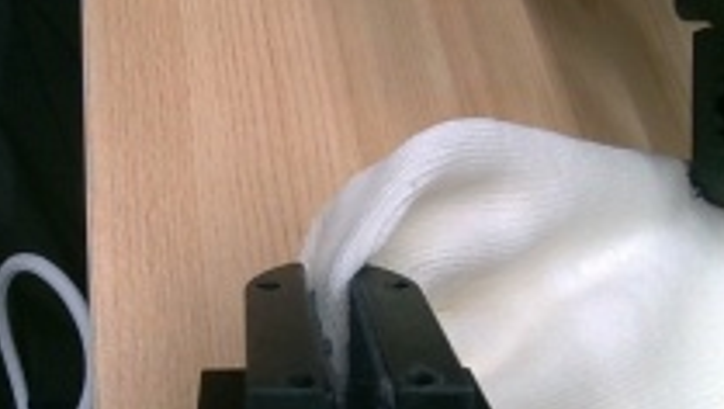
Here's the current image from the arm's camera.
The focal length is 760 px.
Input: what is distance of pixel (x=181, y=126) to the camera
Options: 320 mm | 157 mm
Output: 157 mm
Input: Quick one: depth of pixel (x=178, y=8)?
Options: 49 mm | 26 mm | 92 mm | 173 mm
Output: 173 mm
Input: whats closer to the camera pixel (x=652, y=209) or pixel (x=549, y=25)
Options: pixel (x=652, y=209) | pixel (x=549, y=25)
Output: pixel (x=652, y=209)
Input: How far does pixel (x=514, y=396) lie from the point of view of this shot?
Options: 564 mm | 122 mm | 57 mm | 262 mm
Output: 122 mm
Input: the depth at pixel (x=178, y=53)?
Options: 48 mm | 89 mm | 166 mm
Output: 166 mm
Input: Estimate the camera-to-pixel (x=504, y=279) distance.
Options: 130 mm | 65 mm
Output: 130 mm
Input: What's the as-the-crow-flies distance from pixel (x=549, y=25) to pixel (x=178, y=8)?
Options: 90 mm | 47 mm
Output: 90 mm
